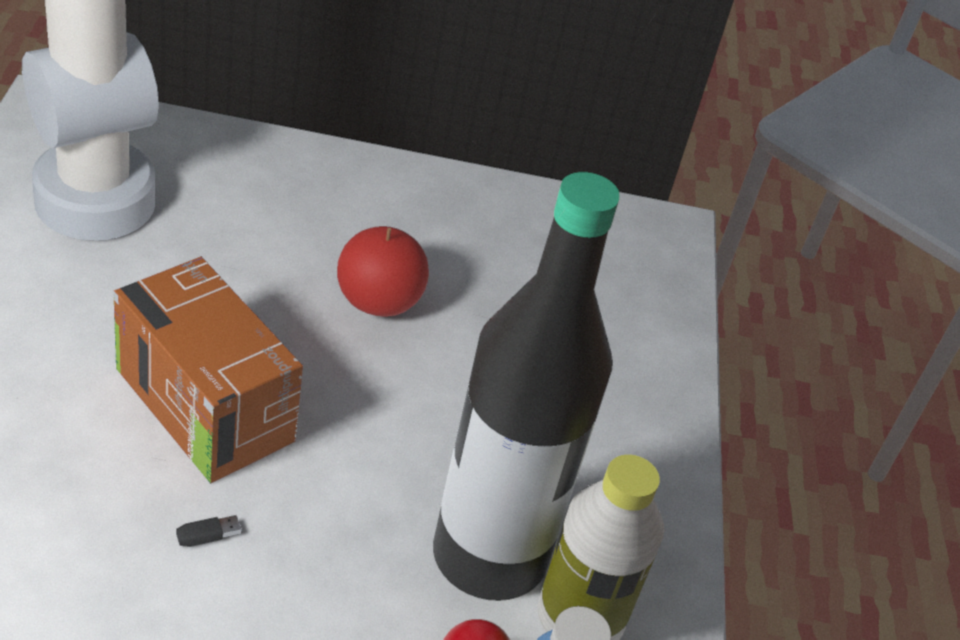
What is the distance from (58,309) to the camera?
98.2 centimetres

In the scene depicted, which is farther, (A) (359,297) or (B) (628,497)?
(A) (359,297)

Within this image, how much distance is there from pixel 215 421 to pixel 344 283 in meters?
0.184

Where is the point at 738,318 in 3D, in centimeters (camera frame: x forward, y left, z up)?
(245.8, -46.0, 0.3)

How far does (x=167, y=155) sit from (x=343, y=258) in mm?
217

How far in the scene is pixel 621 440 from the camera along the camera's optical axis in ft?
3.211

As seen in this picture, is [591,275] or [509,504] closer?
[591,275]

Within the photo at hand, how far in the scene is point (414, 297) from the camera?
1.005 meters

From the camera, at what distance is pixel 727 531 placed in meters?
2.105

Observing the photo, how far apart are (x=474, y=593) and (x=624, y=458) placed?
0.491 ft

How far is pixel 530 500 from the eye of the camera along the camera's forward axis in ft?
2.609

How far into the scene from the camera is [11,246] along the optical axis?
3.346ft

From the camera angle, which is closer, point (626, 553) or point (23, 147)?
point (626, 553)

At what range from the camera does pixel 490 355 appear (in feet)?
2.446

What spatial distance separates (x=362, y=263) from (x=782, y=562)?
128.3cm

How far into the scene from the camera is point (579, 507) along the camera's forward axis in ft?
2.605

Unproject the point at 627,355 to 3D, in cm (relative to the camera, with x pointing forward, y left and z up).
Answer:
(104.1, -11.1, -2.7)
